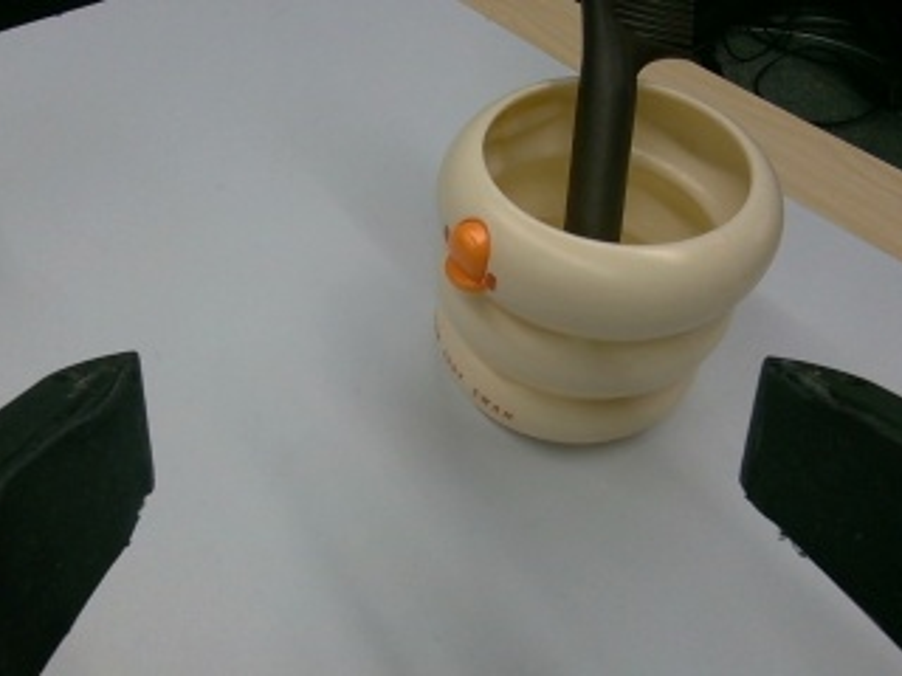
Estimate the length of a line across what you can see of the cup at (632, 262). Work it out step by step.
Real size ~ 8.8 cm
Opposite edges: (443, 255), (764, 268)
Size in pixels = sqrt((764 - 443)**2 + (268 - 255)**2) = 321 px
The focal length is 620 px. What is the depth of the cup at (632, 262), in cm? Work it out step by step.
Distance = focal length * real size / size in pixels = 620 * 8.8 / 321 = 17.0 cm
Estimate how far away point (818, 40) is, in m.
1.51
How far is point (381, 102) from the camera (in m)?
0.37
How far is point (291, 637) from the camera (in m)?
0.20
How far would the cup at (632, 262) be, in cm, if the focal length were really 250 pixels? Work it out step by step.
Distance = focal length * real size / size in pixels = 250 * 8.8 / 321 = 6.9 cm
